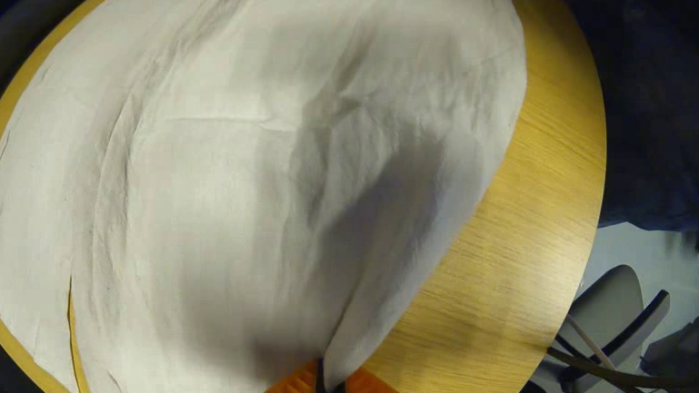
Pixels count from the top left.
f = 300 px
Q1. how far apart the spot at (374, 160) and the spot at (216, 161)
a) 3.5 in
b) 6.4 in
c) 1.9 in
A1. a

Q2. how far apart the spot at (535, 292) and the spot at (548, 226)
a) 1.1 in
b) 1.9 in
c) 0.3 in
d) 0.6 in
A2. b

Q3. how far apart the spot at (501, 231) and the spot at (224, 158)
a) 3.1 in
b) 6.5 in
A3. b

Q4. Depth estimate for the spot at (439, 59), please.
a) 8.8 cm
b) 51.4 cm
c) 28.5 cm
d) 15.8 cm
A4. d

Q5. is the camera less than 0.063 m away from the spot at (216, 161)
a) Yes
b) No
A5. b

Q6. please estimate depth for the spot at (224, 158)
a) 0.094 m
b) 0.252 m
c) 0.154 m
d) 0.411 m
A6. c

